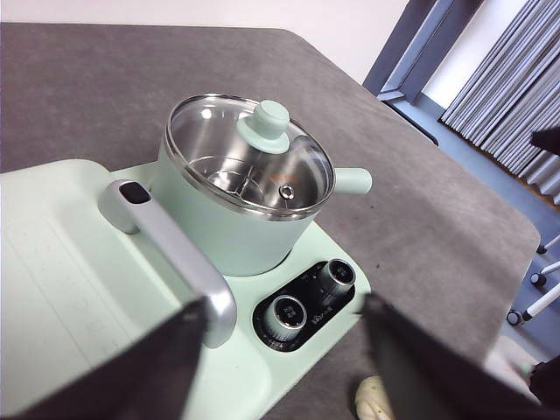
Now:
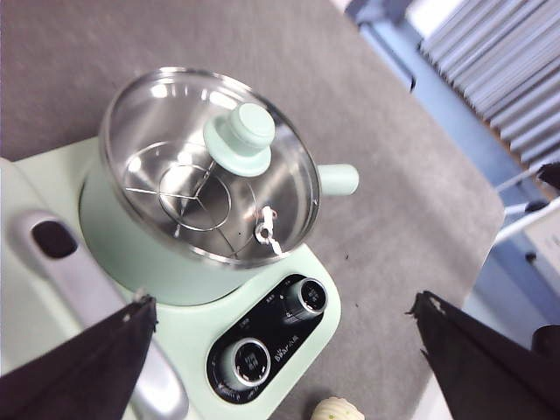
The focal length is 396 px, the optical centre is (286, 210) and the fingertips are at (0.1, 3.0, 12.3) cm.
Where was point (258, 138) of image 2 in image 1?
[276, 120]
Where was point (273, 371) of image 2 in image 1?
[311, 330]
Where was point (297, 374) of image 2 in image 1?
[333, 337]
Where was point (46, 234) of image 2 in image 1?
[129, 190]
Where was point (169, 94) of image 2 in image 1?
[212, 116]
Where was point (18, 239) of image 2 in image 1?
[109, 197]
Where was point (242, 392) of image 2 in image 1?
[284, 342]
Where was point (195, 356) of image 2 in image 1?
[243, 312]
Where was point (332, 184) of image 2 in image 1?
[347, 183]
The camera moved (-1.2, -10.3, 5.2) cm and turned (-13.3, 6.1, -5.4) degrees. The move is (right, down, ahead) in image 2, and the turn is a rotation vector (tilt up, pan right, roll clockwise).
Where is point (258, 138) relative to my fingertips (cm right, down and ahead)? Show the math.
Same point in image 1: (276, 120)
Lens distortion: small
Without the rotation = (276, 120) rotated by (13.3, -6.1, 5.4) degrees = (245, 12)
Parallax in y = 12 - 138 = -126 px
Pixels from centre = 12 - 210 = -198 px
Depth = (focal length * move down - pixels from centre * move ahead) / parallax = (396 * (-10.3) - (-198) * 5.2) / (-126) = (-4078.8 - (-1029.6)) / (-126) = -3049.2 / (-126) = 24.2 cm
Right of the camera = (x - centre x) * depth / focal length = (258 - 286) * 24.2 / 396 = -1.7 cm
Down from the camera = (y - centre y) * depth / focal length = (138 - 210) * 24.2 / 396 = -4.4 cm
Offset = (right, down, depth) - fingertips = (-1.7, -4.4, 24.2) - (0.1, 3.0, 12.3) = (-1.8, -7.4, 11.9) cm
If I closed now, would that point be between the fingertips? no
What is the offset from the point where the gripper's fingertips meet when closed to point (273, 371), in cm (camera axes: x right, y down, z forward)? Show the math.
Same point in image 1: (311, 330)
Lens distortion: small
Without the rotation = (311, 330) rotated by (13.3, -6.1, 5.4) degrees = (262, 234)
Parallax in y = 234 - 371 = -137 px
Pixels from centre = 234 - 210 = 24 px
Depth = (focal length * move down - pixels from centre * move ahead) / parallax = (396 * (-10.3) - 24 * 5.2) / (-137) = (-4078.8 - 124.8) / (-137) = -4203.6 / (-137) = 30.7 cm
Right of the camera = (x - centre x) * depth / focal length = (273 - 286) * 30.7 / 396 = -1.0 cm
Down from the camera = (y - centre y) * depth / focal length = (371 - 210) * 30.7 / 396 = 12.5 cm
Offset = (right, down, depth) - fingertips = (-1.0, 12.5, 30.7) - (0.1, 3.0, 12.3) = (-1.1, 9.5, 18.4) cm
If I closed now, would that point be between the fingertips? no
